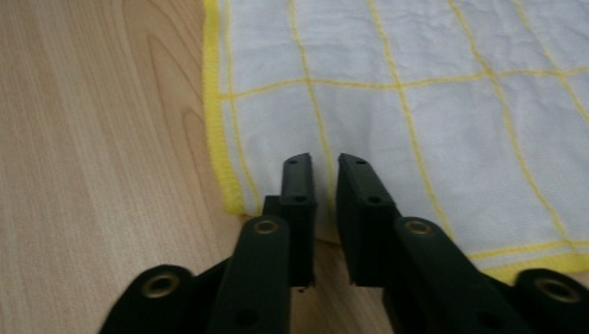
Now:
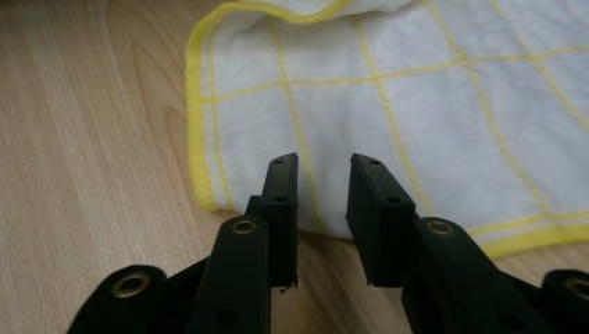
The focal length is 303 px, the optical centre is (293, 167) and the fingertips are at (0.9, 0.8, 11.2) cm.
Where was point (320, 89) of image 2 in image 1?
[343, 91]
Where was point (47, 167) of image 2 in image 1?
[59, 165]
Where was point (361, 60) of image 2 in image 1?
[384, 66]
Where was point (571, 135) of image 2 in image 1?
out of view
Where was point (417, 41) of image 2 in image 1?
[441, 49]
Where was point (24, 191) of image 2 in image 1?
[34, 189]
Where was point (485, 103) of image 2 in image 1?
[508, 120]
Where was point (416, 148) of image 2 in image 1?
[435, 162]
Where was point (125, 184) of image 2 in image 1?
[140, 187]
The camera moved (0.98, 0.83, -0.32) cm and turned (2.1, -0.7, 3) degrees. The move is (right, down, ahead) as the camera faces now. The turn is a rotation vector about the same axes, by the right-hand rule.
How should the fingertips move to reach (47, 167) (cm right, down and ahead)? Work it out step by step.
In image 1: (59, 165)
Lens distortion: small
Corrected for the turn = (59, 165) rotated by (-2.1, 0.7, -3) degrees = (65, 188)
Disparity in y = 188 - 167 = 21 px
Pixels from centre = 188 - 167 = 21 px
Depth = (focal length * move down - pixels from centre * move ahead) / disparity = (303 * 0.83 - 21 * (-0.32)) / 21 = (251.49 - (-6.72)) / 21 = 258.21 / 21 = 12.3 cm
Right of the camera = (x - centre x) * depth / focal length = (47 - 293) * 12.3 / 303 = -10.0 cm
Down from the camera = (y - centre y) * depth / focal length = (167 - 167) * 12.3 / 303 = 0.0 cm
From the fingertips = (right, down, depth) - fingertips = (-10.0, 0.0, 12.3) - (0.9, 0.8, 11.2) = (-10.9, -0.8, 1.1) cm
Between the fingers? no
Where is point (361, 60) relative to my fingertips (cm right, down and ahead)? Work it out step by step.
In image 1: (384, 66)
Lens distortion: small
Corrected for the turn = (384, 66) rotated by (-2.1, 0.7, -3) degrees = (382, 73)
Disparity in x = 382 - 361 = 21 px
Pixels from centre = 382 - 293 = 89 px
Depth = (focal length * move right - pixels from centre * move ahead) / disparity = (303 * 0.98 - 89 * (-0.32)) / 21 = (296.94 - (-28.48)) / 21 = 325.42 / 21 = 15.5 cm
Right of the camera = (x - centre x) * depth / focal length = (361 - 293) * 15.5 / 303 = 3.5 cm
Down from the camera = (y - centre y) * depth / focal length = (60 - 167) * 15.5 / 303 = -5.5 cm
From the fingertips = (right, down, depth) - fingertips = (3.5, -5.5, 15.5) - (0.9, 0.8, 11.2) = (2.6, -6.3, 4.3) cm
Between the fingers? no
